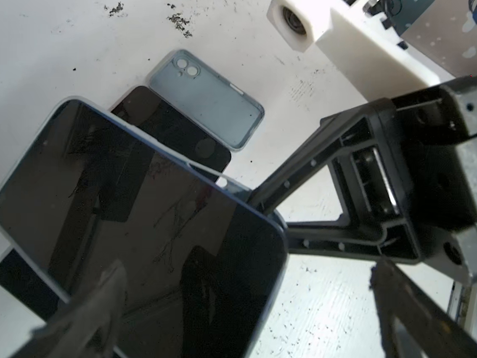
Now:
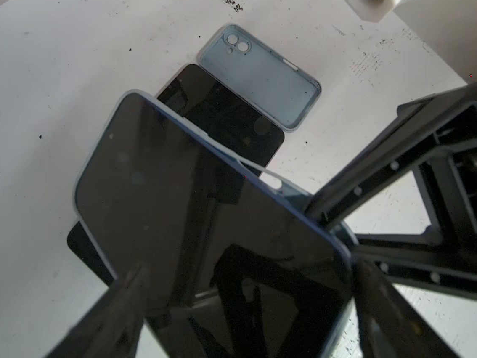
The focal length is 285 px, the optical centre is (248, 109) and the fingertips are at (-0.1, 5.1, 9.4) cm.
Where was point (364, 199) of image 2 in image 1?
[291, 190]
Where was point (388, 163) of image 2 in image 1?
[308, 161]
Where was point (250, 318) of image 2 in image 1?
[203, 311]
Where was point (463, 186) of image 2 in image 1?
[360, 178]
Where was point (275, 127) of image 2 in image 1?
[222, 147]
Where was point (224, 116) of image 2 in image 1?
[168, 136]
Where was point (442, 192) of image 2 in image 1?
[347, 183]
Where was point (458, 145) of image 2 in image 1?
[355, 146]
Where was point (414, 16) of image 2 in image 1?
[330, 50]
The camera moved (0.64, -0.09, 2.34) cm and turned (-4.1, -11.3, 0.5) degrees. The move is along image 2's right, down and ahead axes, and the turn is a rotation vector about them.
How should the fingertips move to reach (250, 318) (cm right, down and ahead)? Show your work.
In image 1: (203, 311)
Lens distortion: small
With the camera's turn undone = (203, 311) rotated by (4.1, 11.3, -0.5) degrees = (262, 280)
Parallax in y = 280 - 318 = -38 px
Pixels from centre = 280 - 109 = 171 px
Depth = (focal length · move down - pixels from centre · move ahead) / parallax = (285 · (-0.09) - 171 · 2.34) / (-38) = (-25.65 - 400.14) / (-38) = -425.79 / (-38) = 11.2 cm
Right of the camera ≈ 0.1 cm
Down from the camera ≈ 7.7 cm
Offset = (right, down, depth) - fingertips = (0.1, 7.7, 11.2) - (-0.1, 5.1, 9.4) = (0.2, 2.6, 1.8) cm
Is that point where the fingertips would close? no
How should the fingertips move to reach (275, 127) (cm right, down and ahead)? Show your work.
In image 1: (222, 147)
Lens distortion: small
With the camera's turn undone = (222, 147) rotated by (4.1, 11.3, -0.5) degrees = (279, 126)
Parallax in x = 279 - 275 = 4 px, too small to triangulate
Estimated depth ≈ 33.0 cm
Right of the camera = (x - centre x) · depth / focal length = (275 - 248) · 33.0 / 285 = 3.1 cm
Down from the camera = (y - centre y) · depth / focal length = (127 - 109) · 33.0 / 285 = 2.1 cm
Offset = (right, down, depth) - fingertips = (3.1, 2.1, 33.0) - (-0.1, 5.1, 9.4) = (3.2, -3.0, 23.6) cm
Is that point where the fingertips would close? no
